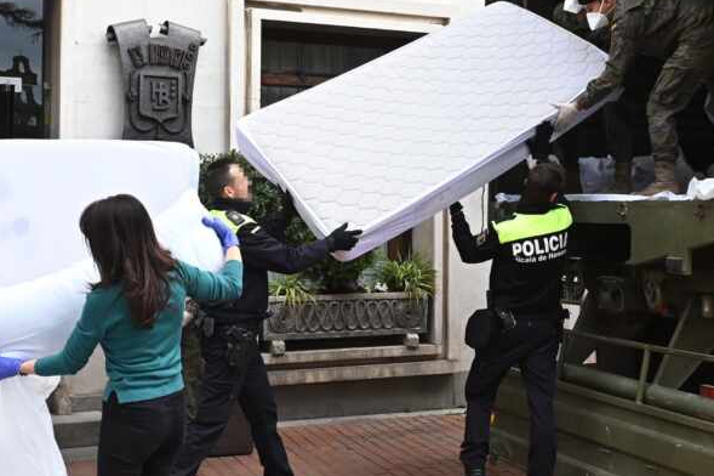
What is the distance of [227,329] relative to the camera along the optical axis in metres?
6.23

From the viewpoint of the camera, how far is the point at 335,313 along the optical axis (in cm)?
896

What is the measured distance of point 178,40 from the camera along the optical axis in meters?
8.51

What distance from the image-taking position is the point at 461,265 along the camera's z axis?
9.79 m

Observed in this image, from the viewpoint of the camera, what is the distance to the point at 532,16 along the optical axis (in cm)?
722

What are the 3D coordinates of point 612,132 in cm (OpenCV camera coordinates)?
(157, -65, 740)

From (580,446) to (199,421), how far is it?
7.11ft

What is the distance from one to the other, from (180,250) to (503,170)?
2227mm

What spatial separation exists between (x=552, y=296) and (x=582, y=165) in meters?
1.26

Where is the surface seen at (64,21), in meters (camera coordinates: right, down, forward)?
(-2.07, -1.53, 8.31)

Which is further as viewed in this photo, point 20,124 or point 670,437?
point 20,124

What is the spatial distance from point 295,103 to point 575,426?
2.41 m

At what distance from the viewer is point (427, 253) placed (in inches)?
380

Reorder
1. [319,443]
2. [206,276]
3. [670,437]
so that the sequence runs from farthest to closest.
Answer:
[319,443] > [670,437] > [206,276]

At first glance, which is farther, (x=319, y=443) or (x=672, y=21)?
(x=319, y=443)

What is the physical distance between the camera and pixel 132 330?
4.13 metres

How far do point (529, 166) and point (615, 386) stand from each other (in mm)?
1412

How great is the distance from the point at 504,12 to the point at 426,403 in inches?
141

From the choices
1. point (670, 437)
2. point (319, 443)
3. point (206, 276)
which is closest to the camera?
point (206, 276)

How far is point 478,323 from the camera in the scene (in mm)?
6604

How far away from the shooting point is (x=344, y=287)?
30.0 feet

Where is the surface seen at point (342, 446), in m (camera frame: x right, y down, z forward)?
(-0.10, 1.42, 8.27)
